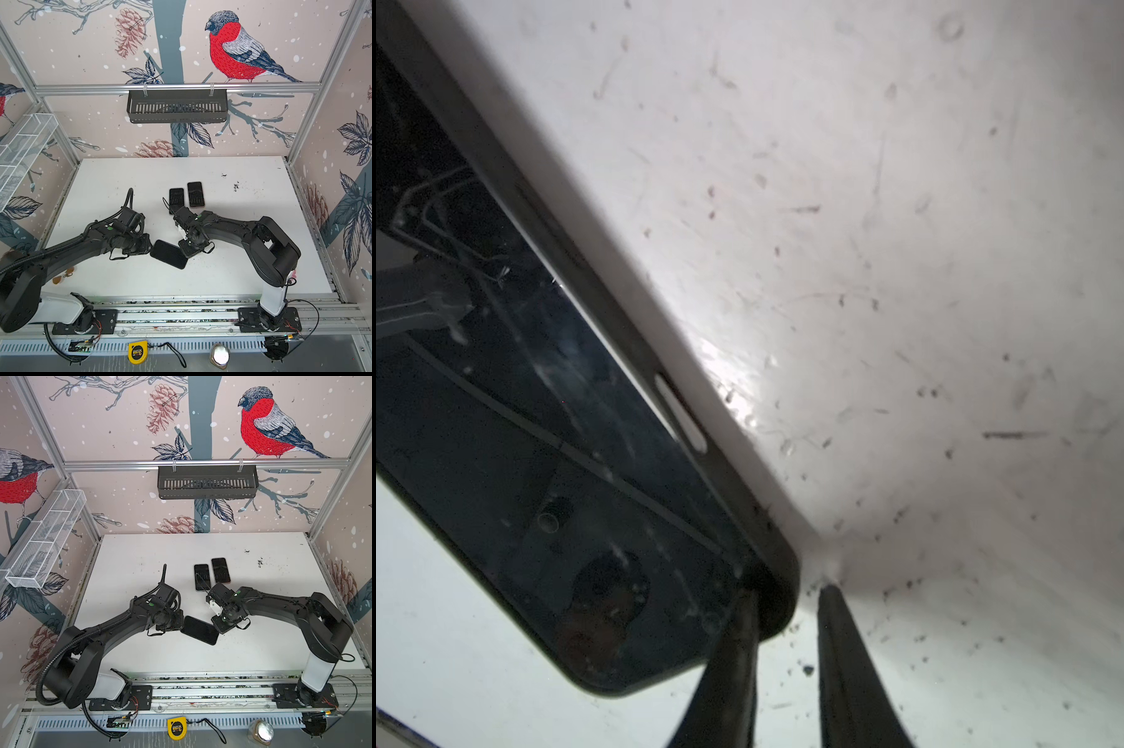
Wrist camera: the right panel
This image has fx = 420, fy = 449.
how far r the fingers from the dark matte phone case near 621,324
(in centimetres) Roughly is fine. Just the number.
7
